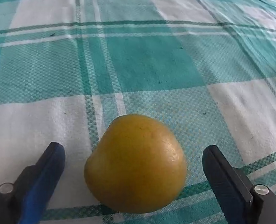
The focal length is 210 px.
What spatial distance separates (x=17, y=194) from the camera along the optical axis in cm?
6.6

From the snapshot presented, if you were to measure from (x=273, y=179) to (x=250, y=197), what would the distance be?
0.270ft

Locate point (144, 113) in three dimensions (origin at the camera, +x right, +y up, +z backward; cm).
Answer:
(0.4, -0.1, -14.4)

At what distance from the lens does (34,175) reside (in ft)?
0.259

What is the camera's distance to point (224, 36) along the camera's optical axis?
0.723 ft

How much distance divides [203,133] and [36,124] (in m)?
0.115

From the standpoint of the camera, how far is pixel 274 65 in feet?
0.688

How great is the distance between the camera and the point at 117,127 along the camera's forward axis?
94 mm

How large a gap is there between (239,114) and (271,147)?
4.0 centimetres

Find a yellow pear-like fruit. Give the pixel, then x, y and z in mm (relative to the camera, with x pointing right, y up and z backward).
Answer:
[135, 164], at (-1, -22, -84)

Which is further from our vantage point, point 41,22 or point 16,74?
point 41,22

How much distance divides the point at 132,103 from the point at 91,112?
0.098ft

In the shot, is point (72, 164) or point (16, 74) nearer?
point (72, 164)

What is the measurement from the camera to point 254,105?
164 millimetres

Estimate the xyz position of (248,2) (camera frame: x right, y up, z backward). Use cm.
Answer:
(21.9, 20.8, -32.2)

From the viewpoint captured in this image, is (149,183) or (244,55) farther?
(244,55)

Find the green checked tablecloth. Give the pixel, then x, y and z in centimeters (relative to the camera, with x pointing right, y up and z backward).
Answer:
(135, 57), at (-0.2, 4.7, -17.4)

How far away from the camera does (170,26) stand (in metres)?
0.214

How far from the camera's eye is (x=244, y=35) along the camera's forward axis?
233 millimetres
